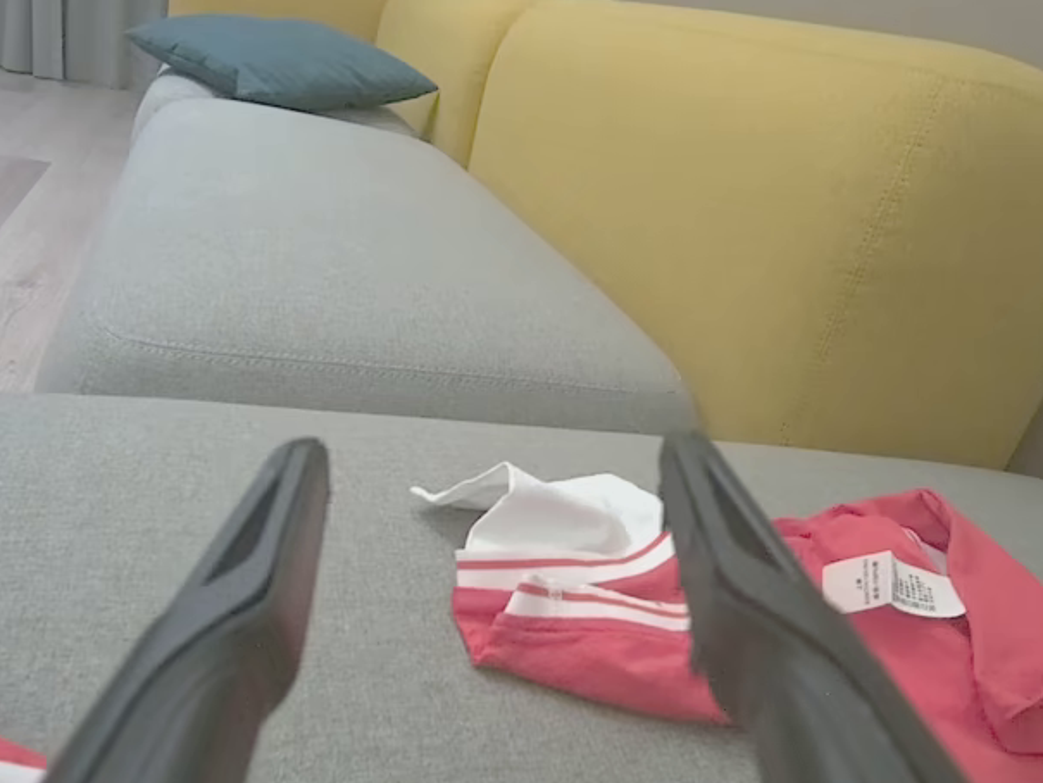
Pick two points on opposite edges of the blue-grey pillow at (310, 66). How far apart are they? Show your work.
True size ≈ 63.3 cm
Edges: (131, 41), (433, 84)
Apparent size = √((433 − 131)² + (84 − 41)²) = 305 px
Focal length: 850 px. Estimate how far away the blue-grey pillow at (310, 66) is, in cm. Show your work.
Depth = focal length × true size ÷ apparent size = 850 × 63.3 ÷ 305 = 176.4 cm
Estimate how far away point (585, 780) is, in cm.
27.5
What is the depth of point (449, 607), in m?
0.33
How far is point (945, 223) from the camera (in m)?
0.69
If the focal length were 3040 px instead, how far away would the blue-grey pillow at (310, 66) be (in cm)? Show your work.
Depth = focal length × true size ÷ apparent size = 3040 × 63.3 ÷ 305 = 630.9 cm
